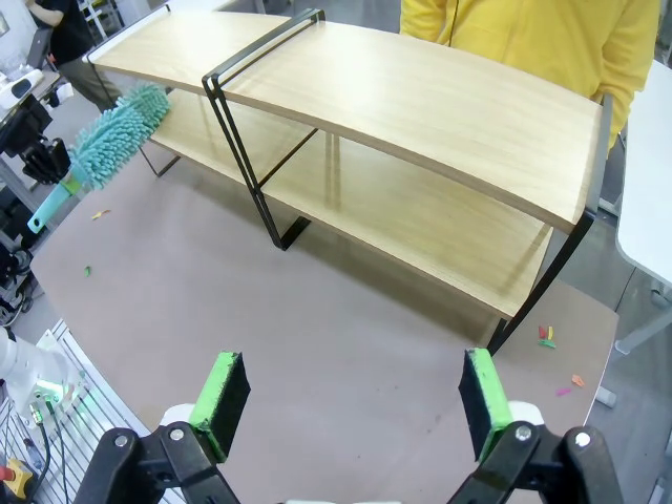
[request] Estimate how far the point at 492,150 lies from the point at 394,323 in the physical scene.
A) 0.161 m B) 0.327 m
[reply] B) 0.327 m
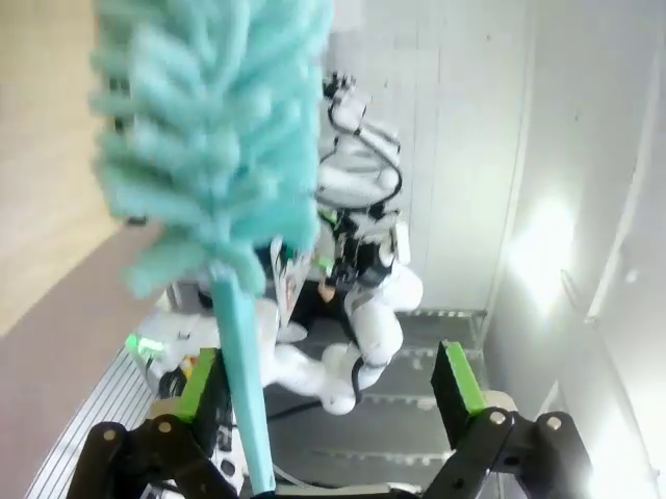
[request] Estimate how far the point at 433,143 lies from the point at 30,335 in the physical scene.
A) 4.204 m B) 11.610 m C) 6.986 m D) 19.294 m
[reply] A) 4.204 m
